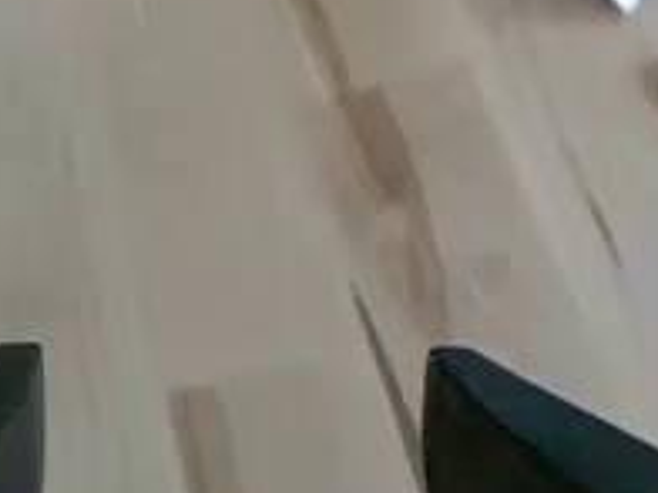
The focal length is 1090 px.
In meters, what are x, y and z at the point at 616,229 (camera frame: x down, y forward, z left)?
(-0.004, 0.247, -0.060)

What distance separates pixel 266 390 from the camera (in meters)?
0.225

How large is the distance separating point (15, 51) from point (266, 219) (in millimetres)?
82

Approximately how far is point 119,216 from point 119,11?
62 mm

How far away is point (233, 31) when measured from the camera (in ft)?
0.895

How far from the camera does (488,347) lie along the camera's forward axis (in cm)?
23.2

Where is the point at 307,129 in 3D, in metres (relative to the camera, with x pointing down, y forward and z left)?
(-0.028, 0.258, 0.006)

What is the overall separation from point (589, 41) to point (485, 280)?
0.072 m

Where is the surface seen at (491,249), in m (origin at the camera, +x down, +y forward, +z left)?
(0.001, 0.243, -0.034)

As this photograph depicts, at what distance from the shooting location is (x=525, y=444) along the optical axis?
8.8cm

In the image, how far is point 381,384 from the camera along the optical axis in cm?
22.7

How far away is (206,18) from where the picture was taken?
0.275 meters

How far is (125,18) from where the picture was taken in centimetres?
27.5

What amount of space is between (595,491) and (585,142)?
0.187 metres

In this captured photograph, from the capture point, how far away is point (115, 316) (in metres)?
0.232

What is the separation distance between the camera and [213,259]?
240 mm

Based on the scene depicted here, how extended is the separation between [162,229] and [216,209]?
1.3 cm

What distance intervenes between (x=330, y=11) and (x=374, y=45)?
0.59 inches
